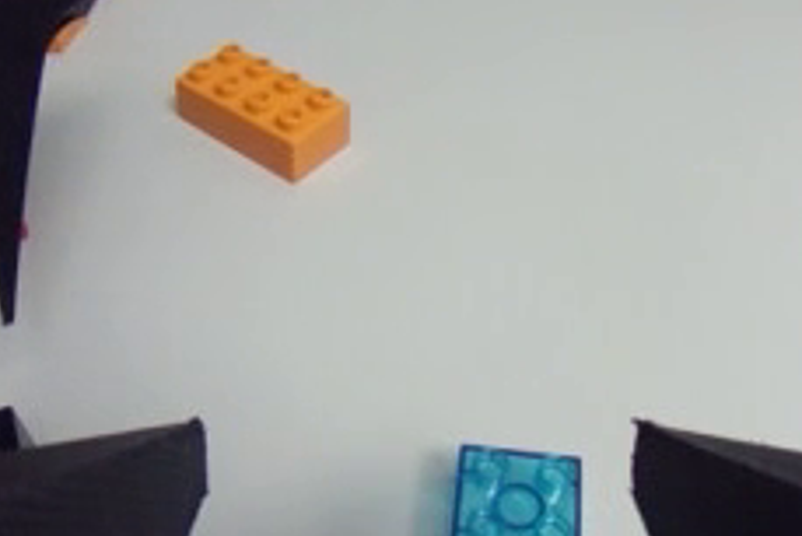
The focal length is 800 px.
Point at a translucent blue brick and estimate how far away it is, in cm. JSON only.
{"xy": [520, 516], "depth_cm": 18.2}
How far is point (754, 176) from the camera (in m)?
0.313
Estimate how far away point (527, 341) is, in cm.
24.3
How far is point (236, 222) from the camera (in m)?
0.268
